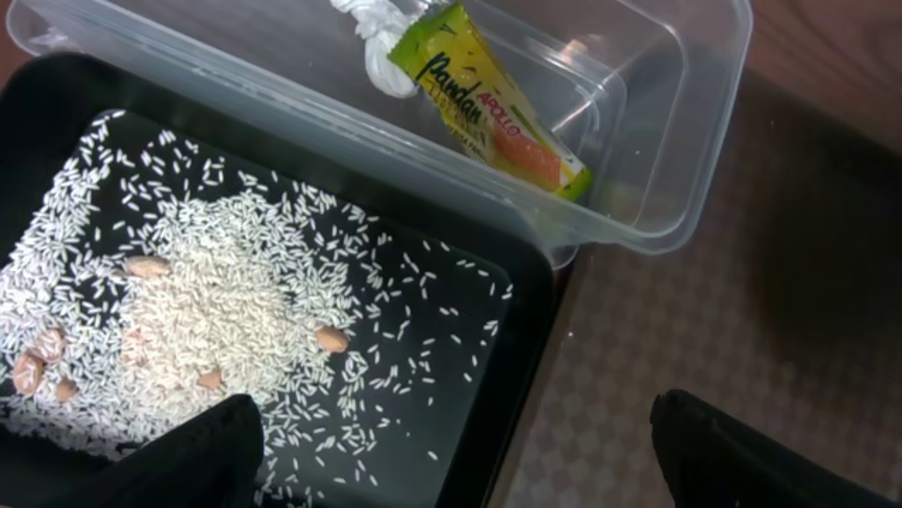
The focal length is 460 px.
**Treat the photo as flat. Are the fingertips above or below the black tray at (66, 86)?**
Below

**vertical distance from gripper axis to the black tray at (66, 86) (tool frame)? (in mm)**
Up by 49 mm

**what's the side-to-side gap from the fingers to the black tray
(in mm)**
Left by 185 mm

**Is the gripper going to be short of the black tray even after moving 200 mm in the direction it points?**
No

